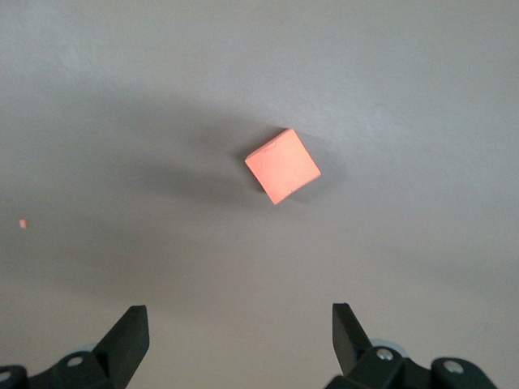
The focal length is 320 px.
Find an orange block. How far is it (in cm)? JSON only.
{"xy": [281, 164], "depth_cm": 34.7}
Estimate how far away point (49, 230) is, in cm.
43.8
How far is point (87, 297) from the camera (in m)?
0.46
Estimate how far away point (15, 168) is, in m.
0.42
